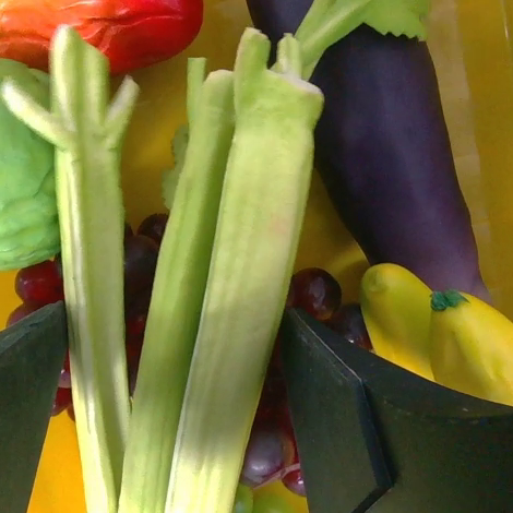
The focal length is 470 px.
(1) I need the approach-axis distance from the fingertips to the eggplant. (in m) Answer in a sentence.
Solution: The axial distance from the jaws to the eggplant is 0.042 m.
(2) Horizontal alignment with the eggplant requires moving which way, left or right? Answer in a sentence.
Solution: Aligning the TCP with the eggplant requires a shift to the right.
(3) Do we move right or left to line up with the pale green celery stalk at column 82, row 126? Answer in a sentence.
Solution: Compared with the jaws, the pale green celery stalk at column 82, row 126 is off to the left.
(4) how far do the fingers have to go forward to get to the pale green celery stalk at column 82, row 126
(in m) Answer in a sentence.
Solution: Ignoring sideways offset, the pale green celery stalk at column 82, row 126 is ahead of the fingertips along the gripper's axis by 0.034 m.
